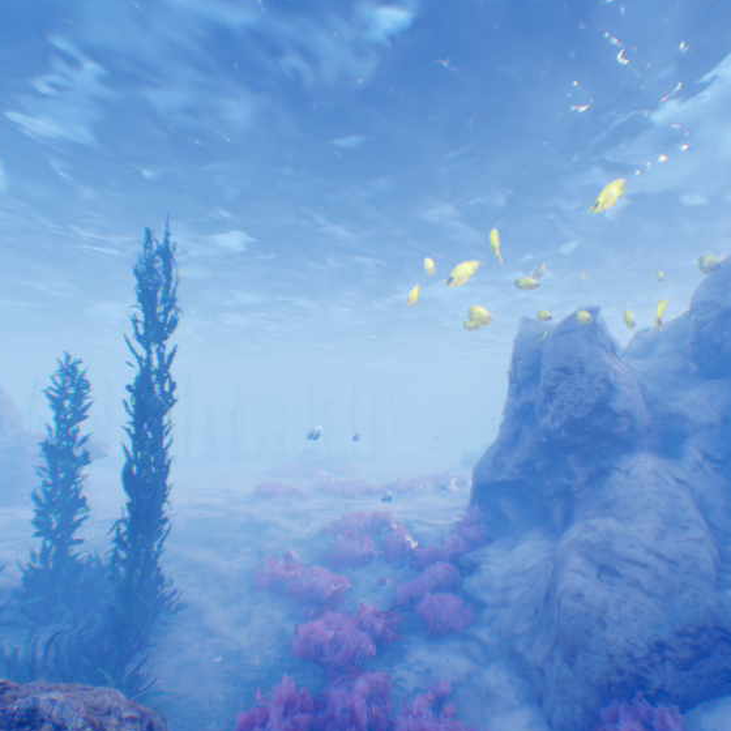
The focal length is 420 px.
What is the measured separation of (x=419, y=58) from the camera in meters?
10.8

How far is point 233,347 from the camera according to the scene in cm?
5044

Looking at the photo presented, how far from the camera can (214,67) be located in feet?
37.2

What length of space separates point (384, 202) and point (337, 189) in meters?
2.11

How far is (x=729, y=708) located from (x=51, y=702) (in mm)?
9290

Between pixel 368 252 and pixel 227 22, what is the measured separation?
43.5ft

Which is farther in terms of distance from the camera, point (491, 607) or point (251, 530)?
point (251, 530)

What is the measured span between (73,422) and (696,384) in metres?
15.2

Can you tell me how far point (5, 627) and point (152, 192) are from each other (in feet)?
49.4

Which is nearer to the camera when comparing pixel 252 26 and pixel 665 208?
pixel 252 26

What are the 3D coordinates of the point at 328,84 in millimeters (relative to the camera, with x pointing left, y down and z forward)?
(992, -7745, 11748)

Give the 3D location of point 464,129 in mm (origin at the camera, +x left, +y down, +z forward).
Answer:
(-3172, -7489, 13308)

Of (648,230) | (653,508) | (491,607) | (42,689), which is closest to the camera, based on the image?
(42,689)

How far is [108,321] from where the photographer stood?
3848cm

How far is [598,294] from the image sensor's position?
95.7 ft

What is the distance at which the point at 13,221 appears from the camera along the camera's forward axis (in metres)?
20.1

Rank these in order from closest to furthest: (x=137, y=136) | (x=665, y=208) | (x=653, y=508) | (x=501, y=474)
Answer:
(x=653, y=508)
(x=501, y=474)
(x=137, y=136)
(x=665, y=208)

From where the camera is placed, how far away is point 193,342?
47.5 meters

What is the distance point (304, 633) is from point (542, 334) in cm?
920

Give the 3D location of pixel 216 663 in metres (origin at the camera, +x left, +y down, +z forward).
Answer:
(3.05, 6.14, 8.63)

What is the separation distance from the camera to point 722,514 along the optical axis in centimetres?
840

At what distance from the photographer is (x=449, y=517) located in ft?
48.8

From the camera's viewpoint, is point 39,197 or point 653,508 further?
point 39,197
